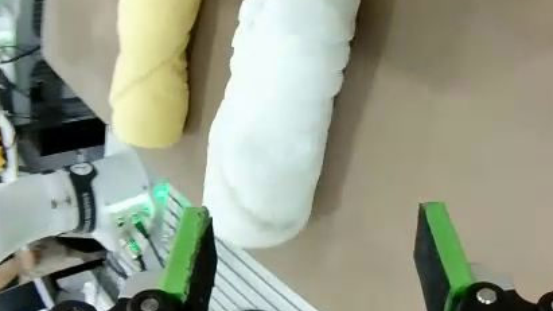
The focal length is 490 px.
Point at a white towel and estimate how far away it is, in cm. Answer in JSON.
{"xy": [298, 12], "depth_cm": 29.9}
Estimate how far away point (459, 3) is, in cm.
29.4
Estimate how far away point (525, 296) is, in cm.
28.1
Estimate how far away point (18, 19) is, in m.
1.50
